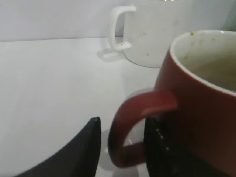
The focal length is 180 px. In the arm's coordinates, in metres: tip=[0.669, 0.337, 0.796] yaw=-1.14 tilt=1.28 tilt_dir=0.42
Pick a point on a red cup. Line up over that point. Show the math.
Red cup: at (206, 122)
Spot straight below the gripper: (122, 135)
Error right in the picture ≈ 0.038 m
Error up in the picture ≈ -0.015 m (as if seen from straight overhead; perspective puts the point's pixel above the landing spot)
Picture right, in the arm's axes = (cos(yaw), sin(yaw)) = (cos(-1.14), sin(-1.14)) = (0.418, -0.909)
Picture up, in the arm's axes = (-sin(yaw), cos(yaw)) = (0.909, 0.418)
Move = error right × picture right + error up × picture up = 0.038 × (0.418, -0.909) + (-0.015) × (0.909, 0.418) = (0.002, -0.041) m
Goal = tip + move = (0.669, 0.337) + (0.002, -0.041) = (0.671, 0.296) m
Length of the move = √(0.002² + (-0.041)²) = 0.041 m
Lined up to begin with (within 0.02 m)? 0.041 ≥ 0.02, so no
